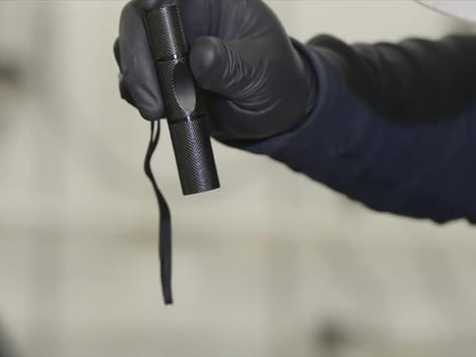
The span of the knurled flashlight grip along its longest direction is 12 centimeters.
